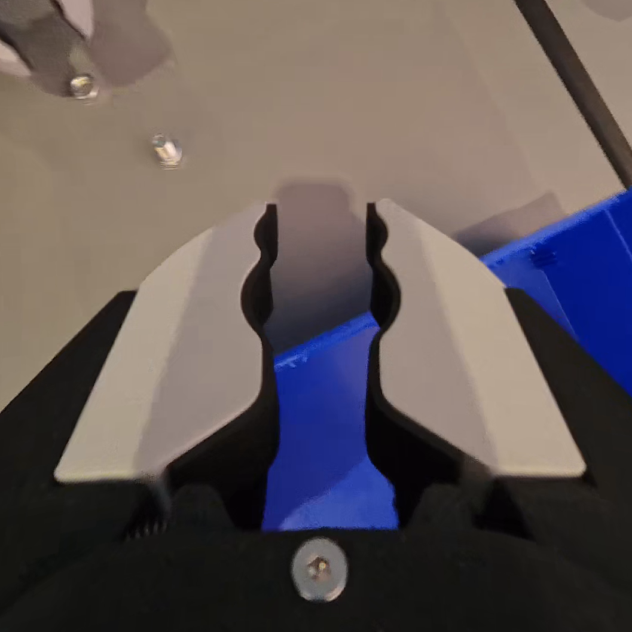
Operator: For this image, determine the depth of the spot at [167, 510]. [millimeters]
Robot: 71 millimeters
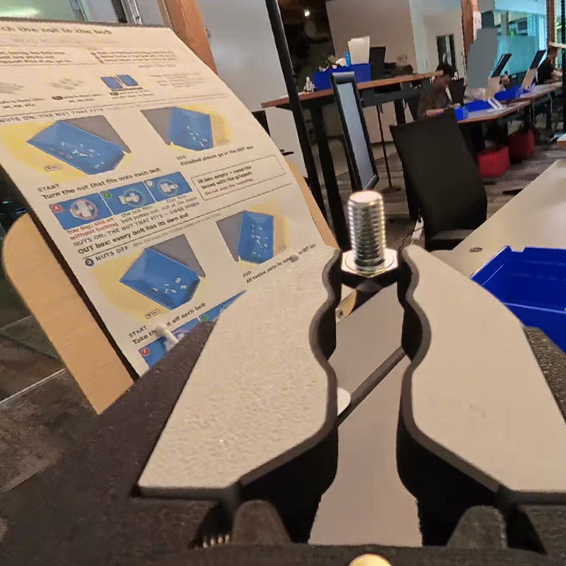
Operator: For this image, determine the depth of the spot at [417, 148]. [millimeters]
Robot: 1560 millimeters
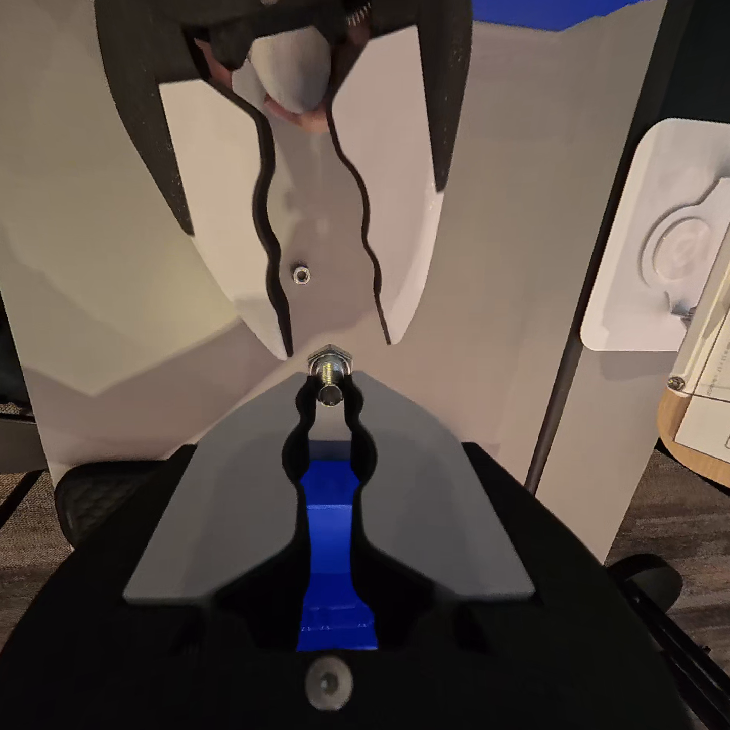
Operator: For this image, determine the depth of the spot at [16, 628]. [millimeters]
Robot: 52 millimeters
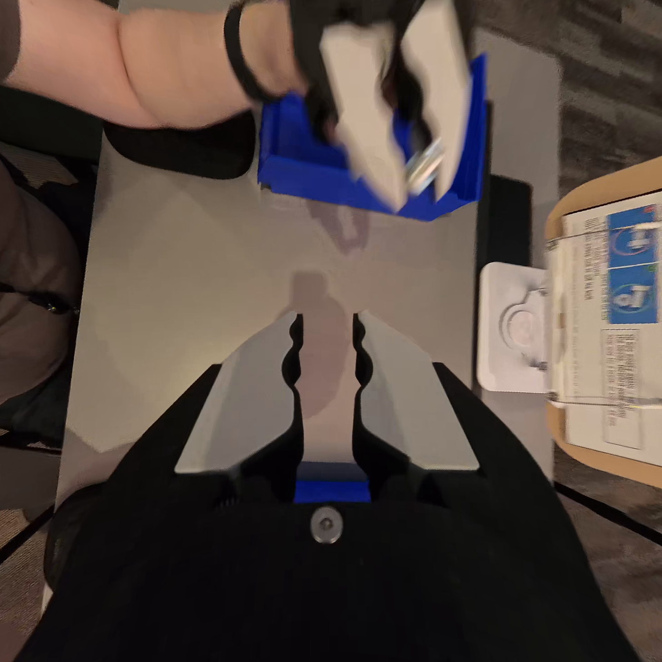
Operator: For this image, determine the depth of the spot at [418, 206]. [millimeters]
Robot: 410 millimeters
